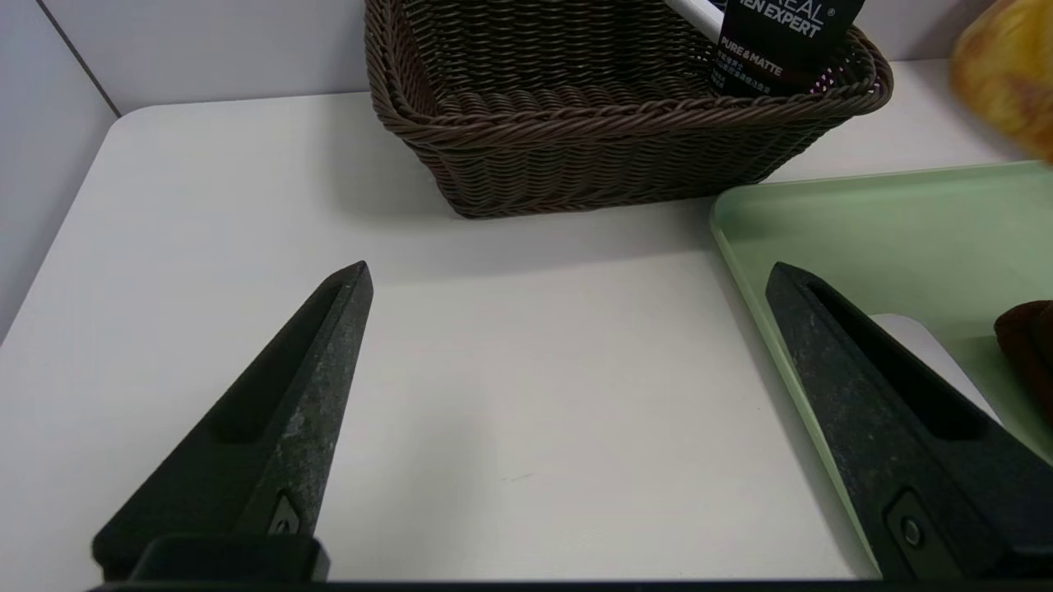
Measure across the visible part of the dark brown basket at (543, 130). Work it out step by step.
Actual span ≈ 27.1 cm
Edge pixels: (374, 108), (877, 108)
Span in pixels = 877 − 374 = 503 px
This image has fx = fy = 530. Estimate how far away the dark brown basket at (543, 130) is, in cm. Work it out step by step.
Distance from the camera = focal length × actual span / span in pixels = 530 × 27.1 / 503 = 28.6 cm
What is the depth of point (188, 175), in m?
0.378
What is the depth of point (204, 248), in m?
0.339
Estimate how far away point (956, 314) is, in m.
0.318
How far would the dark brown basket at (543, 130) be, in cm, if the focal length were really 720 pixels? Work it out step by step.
Distance from the camera = focal length × actual span / span in pixels = 720 × 27.1 / 503 = 38.8 cm
